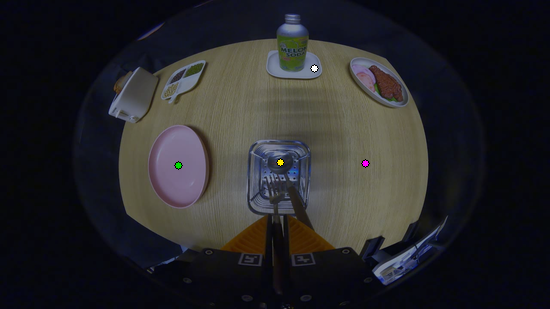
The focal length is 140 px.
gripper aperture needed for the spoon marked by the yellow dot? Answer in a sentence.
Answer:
The real-world width of the spoon marked by the yellow dot is close to 5.0 cm.
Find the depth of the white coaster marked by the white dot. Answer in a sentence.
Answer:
The range from the camera to the white coaster marked by the white dot is 27.1 cm.
